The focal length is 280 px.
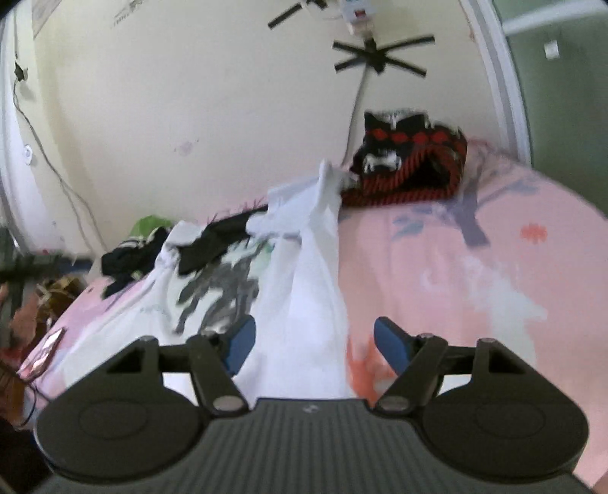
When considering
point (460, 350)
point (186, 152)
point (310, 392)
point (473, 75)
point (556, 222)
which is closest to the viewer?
point (460, 350)

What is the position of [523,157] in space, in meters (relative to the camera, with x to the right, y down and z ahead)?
(0.438, -0.202, 0.450)

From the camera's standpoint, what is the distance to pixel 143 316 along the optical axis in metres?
0.354

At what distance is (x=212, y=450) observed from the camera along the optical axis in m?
0.040

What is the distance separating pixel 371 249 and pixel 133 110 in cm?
76.2

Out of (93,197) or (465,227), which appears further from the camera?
(93,197)

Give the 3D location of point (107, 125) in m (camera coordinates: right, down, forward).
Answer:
(-0.634, -0.397, 0.632)

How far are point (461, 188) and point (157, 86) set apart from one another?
0.740 metres

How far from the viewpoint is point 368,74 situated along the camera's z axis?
508 millimetres

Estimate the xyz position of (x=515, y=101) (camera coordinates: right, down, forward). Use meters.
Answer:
(0.401, -0.304, 0.397)

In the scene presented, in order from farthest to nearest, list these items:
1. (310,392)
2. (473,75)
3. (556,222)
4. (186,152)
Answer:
(186,152) > (473,75) > (556,222) > (310,392)

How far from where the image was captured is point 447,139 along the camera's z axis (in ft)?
1.154

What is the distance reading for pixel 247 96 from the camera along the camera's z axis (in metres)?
0.568

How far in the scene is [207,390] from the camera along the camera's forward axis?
60mm

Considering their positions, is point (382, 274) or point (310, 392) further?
point (382, 274)

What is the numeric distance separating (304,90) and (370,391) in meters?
0.592

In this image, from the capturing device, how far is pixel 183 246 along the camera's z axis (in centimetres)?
49.8

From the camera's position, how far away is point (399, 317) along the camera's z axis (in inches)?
7.96

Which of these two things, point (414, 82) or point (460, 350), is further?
point (414, 82)

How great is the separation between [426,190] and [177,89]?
0.637 m

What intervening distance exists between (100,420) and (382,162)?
0.399 meters

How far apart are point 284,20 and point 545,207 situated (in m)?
0.606

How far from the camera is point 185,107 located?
23.43 inches
